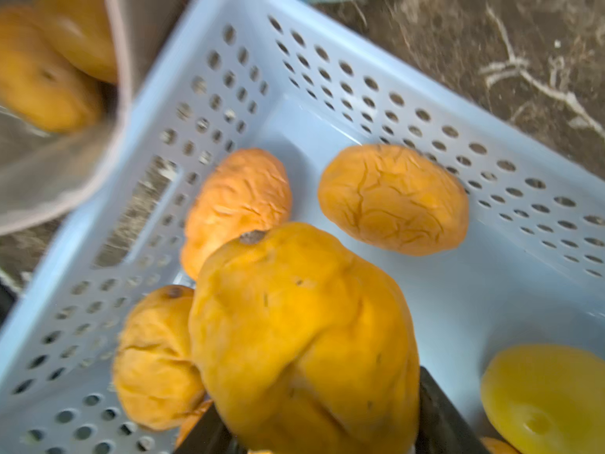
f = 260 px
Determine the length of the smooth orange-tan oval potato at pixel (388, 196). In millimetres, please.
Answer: 86 millimetres
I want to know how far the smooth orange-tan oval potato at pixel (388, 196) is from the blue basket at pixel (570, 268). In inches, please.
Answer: 5.2 inches
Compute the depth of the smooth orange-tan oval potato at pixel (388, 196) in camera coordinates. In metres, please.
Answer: 0.141 metres
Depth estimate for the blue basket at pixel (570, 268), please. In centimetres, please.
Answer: 16.7 centimetres
